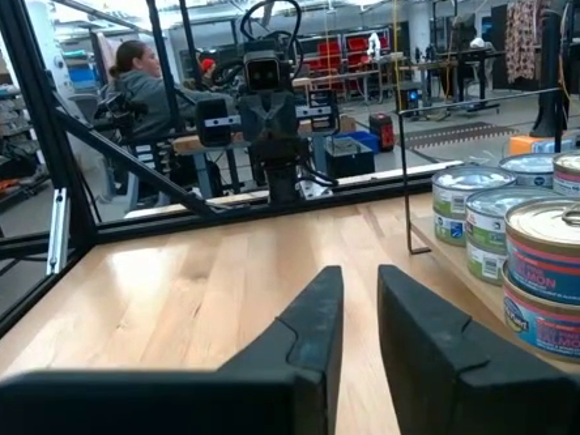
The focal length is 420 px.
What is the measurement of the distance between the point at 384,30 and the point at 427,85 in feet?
2.073

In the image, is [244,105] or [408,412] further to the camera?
[244,105]

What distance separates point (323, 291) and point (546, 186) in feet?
1.354

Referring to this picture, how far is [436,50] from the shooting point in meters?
3.761

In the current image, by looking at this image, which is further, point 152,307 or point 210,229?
point 210,229

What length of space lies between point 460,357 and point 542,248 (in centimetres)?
24.1

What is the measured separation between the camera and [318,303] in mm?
82

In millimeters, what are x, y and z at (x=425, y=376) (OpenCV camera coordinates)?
(23, 27, 70)

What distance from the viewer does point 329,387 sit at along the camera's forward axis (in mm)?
70

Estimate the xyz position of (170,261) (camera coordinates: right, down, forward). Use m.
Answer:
(-0.172, 0.065, 0.627)

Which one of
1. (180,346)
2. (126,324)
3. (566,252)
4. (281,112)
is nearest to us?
(566,252)

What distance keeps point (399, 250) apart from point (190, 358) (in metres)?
0.288

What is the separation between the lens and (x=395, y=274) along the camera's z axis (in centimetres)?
9.7

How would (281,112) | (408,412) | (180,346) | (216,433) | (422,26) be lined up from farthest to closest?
1. (422,26)
2. (281,112)
3. (180,346)
4. (408,412)
5. (216,433)

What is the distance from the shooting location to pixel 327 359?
0.064 m

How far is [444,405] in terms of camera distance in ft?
0.202

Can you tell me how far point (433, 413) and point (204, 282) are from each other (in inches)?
19.54

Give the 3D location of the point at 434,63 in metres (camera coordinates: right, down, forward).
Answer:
(1.309, -1.395, 3.773)

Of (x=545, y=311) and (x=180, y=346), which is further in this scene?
(x=180, y=346)

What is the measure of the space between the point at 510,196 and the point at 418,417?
1.169 ft

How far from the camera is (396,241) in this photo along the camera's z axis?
568 mm

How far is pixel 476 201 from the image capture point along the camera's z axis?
379mm

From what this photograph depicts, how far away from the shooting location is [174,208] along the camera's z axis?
0.809 m
